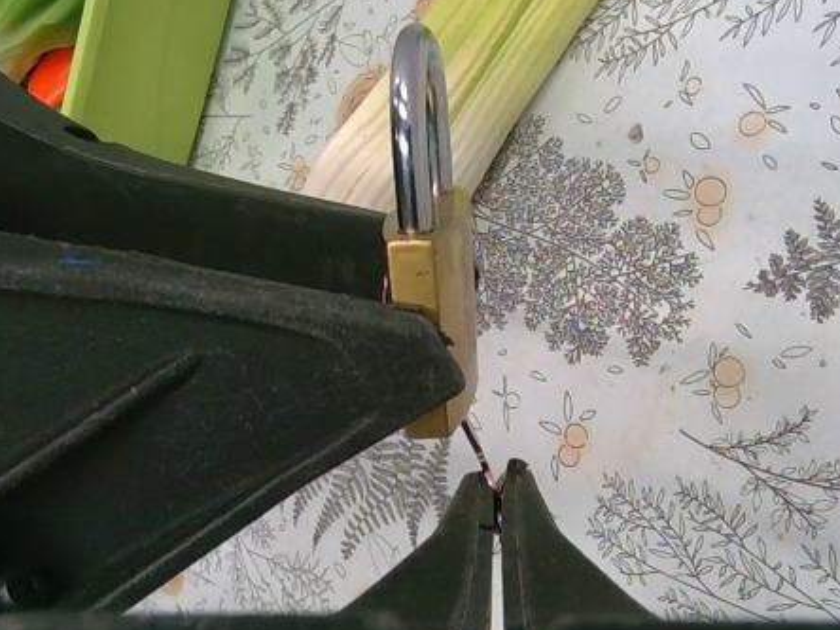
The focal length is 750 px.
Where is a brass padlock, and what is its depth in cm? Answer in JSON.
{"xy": [428, 237], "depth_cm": 10.2}
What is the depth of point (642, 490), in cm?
25.5
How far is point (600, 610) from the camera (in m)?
0.081
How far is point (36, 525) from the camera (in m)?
0.108
